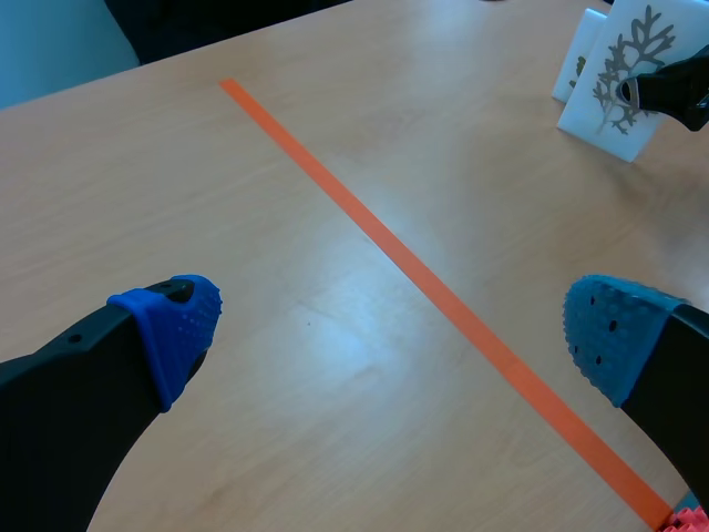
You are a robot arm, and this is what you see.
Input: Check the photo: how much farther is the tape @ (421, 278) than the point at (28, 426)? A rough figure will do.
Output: 297 mm.
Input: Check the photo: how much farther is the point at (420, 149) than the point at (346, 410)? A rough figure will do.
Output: 155 mm.
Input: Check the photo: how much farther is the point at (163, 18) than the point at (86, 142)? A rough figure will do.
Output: 321 mm.
